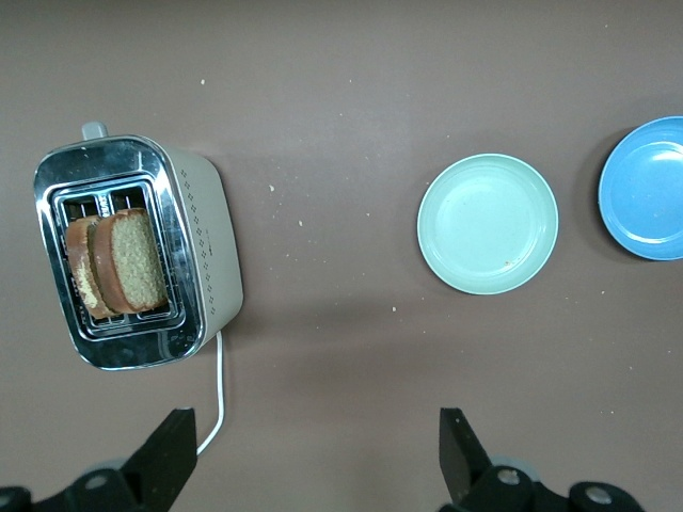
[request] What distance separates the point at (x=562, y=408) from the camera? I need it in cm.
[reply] Around 63.9 cm.
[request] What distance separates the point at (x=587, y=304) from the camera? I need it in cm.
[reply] Around 61.7 cm.
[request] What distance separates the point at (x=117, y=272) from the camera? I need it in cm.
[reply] Around 39.6 cm.
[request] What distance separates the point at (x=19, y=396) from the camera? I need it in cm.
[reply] Around 65.3 cm.
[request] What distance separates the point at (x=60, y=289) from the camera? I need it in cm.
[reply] Around 44.2 cm.
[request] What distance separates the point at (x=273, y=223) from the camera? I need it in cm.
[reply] Around 61.0 cm.
